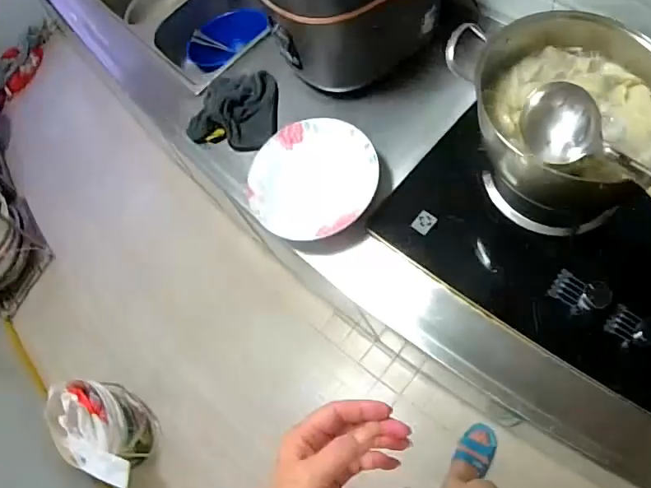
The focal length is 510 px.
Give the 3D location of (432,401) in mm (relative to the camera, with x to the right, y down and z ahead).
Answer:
(269, 434, 1319)

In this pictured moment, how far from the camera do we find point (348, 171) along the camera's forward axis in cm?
73.7

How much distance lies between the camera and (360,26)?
0.823 meters

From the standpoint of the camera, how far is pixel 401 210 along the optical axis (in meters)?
0.775

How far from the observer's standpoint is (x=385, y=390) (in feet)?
4.546

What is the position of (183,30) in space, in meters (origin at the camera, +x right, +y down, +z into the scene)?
(-0.392, -0.502, 1.165)

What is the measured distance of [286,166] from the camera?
77.0cm

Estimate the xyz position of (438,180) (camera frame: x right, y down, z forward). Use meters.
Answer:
(0.182, -0.102, 0.796)

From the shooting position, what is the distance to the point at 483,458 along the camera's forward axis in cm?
118.9

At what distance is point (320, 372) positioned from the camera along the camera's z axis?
1492 millimetres

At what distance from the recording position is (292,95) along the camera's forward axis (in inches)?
35.19

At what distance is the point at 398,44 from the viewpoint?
0.824 metres
